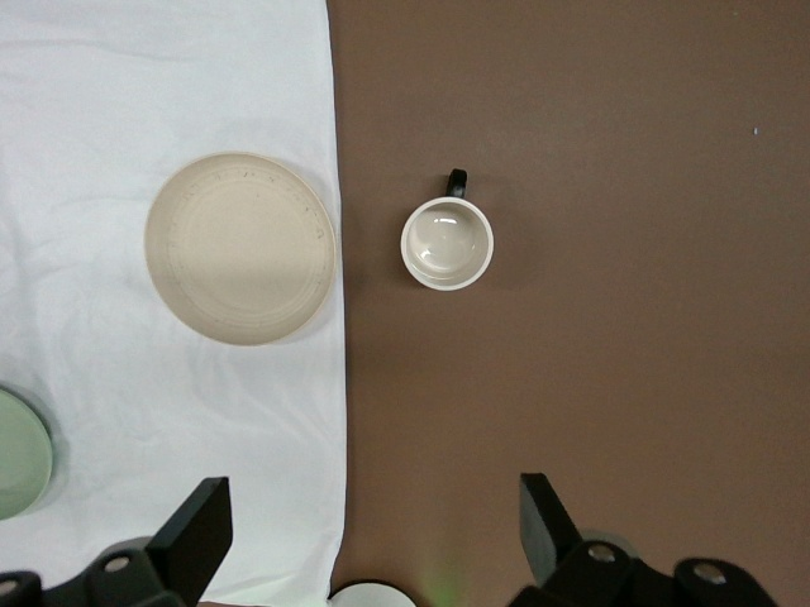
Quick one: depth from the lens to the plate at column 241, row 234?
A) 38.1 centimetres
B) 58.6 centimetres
B) 58.6 centimetres
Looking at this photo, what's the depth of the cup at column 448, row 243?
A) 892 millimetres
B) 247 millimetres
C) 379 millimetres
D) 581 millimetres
D) 581 millimetres
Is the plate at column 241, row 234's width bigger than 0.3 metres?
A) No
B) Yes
A) No
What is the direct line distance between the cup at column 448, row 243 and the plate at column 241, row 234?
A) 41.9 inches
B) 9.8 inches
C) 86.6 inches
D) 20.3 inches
B) 9.8 inches
